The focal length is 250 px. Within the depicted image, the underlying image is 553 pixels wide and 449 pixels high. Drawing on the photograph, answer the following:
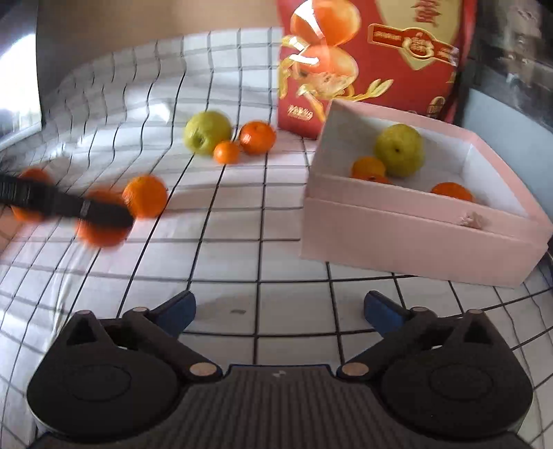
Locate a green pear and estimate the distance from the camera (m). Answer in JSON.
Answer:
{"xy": [400, 150], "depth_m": 0.236}

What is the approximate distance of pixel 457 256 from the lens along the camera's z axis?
14.6cm

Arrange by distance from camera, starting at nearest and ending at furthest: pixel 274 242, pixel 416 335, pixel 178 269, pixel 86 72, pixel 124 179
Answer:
pixel 416 335 < pixel 178 269 < pixel 274 242 < pixel 124 179 < pixel 86 72

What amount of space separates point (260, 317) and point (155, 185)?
0.471ft

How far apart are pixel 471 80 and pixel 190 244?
1.479 feet

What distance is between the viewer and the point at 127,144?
0.321 m

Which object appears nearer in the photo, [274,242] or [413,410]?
[413,410]

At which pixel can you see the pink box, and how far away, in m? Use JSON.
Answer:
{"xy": [414, 238], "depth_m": 0.147}

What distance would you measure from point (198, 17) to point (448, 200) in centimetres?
42.1

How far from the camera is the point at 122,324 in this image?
0.241 feet

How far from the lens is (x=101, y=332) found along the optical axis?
6.3 centimetres

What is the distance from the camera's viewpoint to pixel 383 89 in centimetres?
25.8

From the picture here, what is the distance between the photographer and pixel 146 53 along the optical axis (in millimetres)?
314

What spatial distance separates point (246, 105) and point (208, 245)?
250mm

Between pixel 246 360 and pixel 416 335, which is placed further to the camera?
pixel 246 360

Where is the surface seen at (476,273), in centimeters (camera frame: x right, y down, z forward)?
(14.8, 3.0, 15.0)

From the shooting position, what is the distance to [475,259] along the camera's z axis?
0.468 feet

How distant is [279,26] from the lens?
301 mm

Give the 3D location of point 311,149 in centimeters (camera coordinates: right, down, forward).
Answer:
(4.2, -10.6, 31.6)
